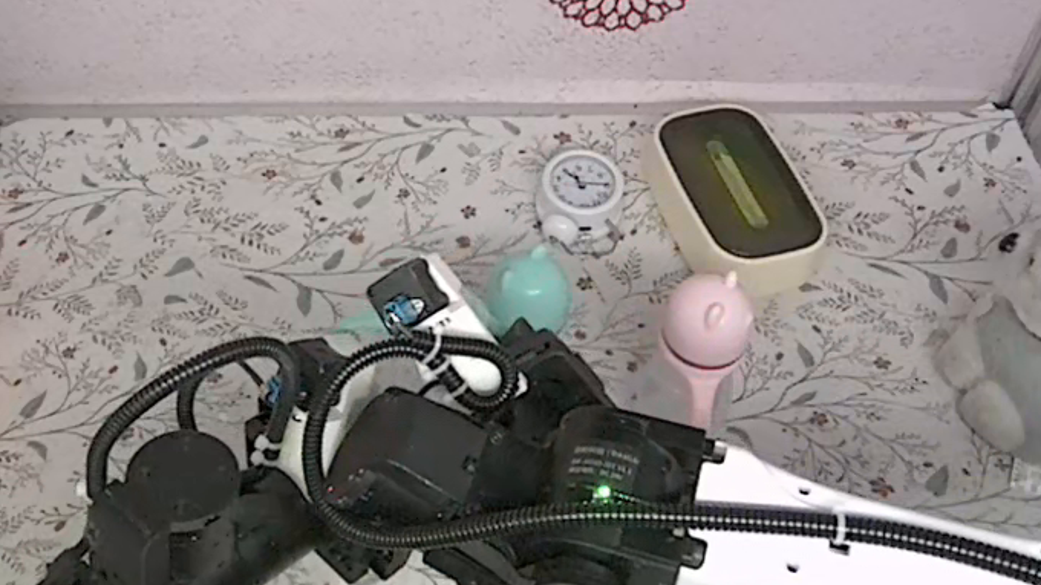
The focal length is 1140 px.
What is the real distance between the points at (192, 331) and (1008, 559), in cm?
77.3
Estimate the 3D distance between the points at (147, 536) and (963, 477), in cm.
72.7
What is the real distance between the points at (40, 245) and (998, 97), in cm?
105.0
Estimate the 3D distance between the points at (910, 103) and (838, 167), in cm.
14.7
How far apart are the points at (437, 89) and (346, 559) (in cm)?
70.1
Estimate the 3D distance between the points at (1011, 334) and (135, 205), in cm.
81.2
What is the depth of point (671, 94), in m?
1.271
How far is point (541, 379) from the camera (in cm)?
60.5
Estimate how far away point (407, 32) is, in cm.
121.4
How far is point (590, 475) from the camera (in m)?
0.477
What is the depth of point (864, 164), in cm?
119.9
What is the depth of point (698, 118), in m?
1.143
